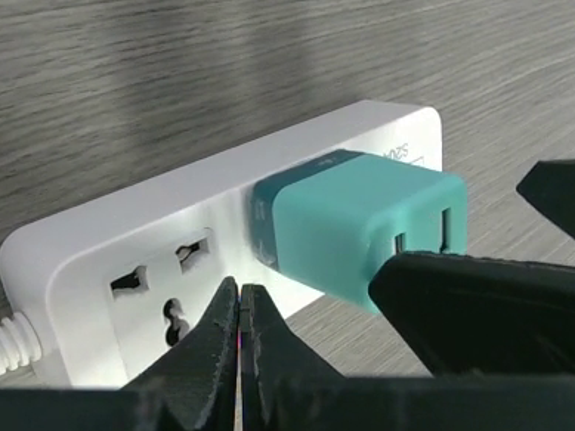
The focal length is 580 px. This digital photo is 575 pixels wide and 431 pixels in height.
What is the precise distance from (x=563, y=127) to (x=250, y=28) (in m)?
0.27

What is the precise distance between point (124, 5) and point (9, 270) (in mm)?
77

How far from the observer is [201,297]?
15.8 cm

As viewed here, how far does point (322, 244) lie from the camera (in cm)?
14.2

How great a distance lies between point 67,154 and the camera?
0.15 m

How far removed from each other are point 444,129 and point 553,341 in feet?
0.64

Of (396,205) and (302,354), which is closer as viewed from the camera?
(302,354)

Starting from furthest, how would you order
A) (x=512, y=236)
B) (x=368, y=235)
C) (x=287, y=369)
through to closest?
(x=512, y=236) → (x=368, y=235) → (x=287, y=369)

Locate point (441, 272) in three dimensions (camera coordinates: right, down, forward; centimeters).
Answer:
(3.0, 1.1, 11.6)

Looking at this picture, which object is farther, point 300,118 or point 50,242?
point 300,118

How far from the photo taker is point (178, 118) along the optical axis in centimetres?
17.6

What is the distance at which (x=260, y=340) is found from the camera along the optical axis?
0.335ft

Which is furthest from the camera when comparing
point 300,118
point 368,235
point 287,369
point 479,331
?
point 300,118

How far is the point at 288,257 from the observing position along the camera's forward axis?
15.4cm

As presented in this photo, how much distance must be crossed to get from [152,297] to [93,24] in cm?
7.4

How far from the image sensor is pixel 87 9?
150mm

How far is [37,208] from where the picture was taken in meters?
0.15

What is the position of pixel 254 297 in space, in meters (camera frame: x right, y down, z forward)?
(-0.007, 0.019, 0.131)

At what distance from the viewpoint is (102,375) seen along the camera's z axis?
140 millimetres

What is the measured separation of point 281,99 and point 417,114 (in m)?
0.05

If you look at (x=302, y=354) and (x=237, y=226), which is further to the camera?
(x=237, y=226)

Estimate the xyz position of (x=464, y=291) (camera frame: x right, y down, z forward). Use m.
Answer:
(0.033, 0.014, 0.112)

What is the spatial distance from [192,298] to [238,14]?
92 mm
